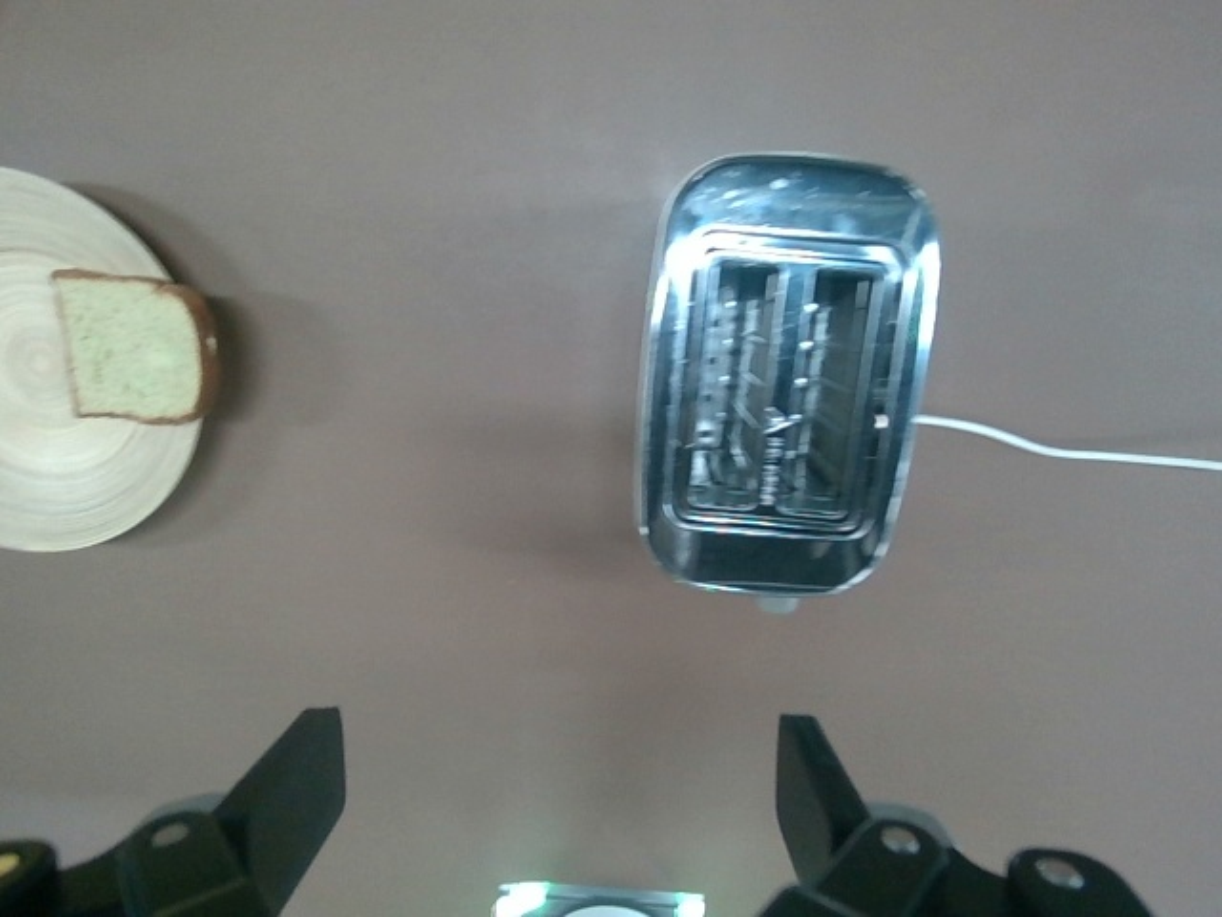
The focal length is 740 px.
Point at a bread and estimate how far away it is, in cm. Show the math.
Position in the image: (138, 333)
Edges: (135, 277), (135, 419)
Apparent size = 419 - 277 = 142 px
Real size ≈ 11.0 cm
Depth = focal length · real size / apparent size = 740 · 11.0 / 142 = 57.3 cm
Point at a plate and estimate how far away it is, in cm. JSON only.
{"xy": [83, 478], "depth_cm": 62.2}
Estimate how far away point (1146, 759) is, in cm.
65.4
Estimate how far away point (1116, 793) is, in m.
0.663
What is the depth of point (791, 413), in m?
0.423
